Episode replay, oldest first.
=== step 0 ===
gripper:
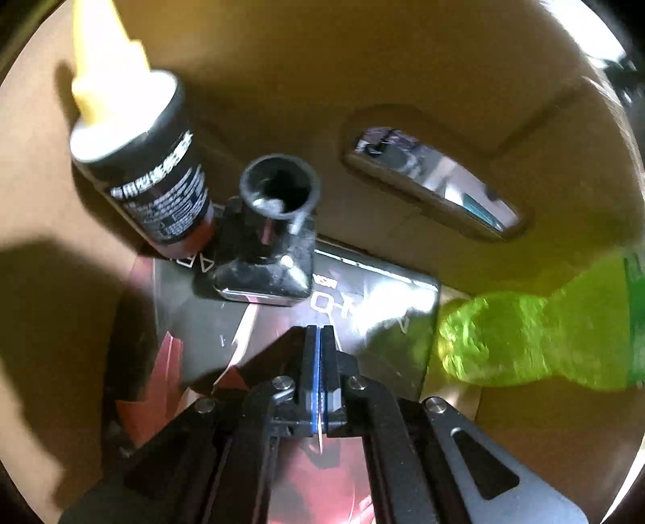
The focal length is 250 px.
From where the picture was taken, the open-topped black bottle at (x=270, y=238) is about 7.7 centimeters away.
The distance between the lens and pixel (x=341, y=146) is 8.1 centimeters.
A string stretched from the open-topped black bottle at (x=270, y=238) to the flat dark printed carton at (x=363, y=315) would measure 7.7 centimeters.
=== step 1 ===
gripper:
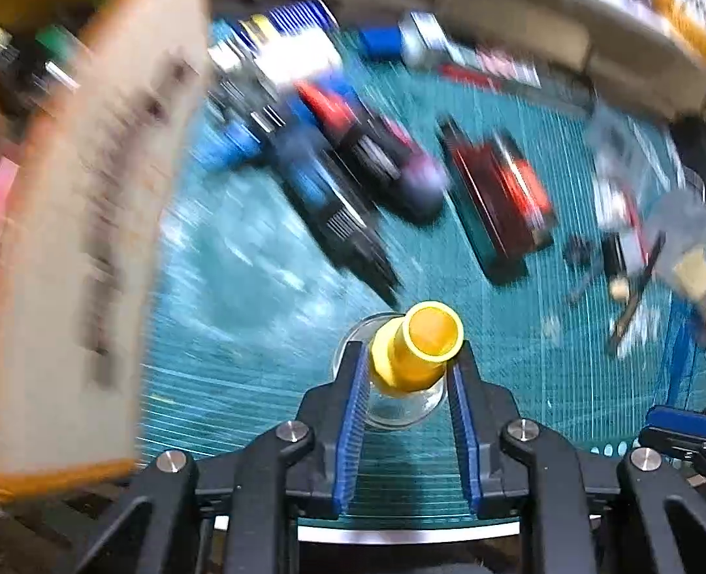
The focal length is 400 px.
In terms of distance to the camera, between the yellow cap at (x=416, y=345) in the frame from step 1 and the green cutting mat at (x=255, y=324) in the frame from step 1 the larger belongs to the green cutting mat.
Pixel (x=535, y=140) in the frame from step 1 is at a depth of 34.8 centimeters.
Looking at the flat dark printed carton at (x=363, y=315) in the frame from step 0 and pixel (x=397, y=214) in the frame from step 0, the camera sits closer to pixel (x=397, y=214) in the frame from step 0.
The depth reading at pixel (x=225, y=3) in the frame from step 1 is 35.5 centimeters.
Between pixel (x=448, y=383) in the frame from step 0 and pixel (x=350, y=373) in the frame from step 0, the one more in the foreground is pixel (x=350, y=373) in the frame from step 0.
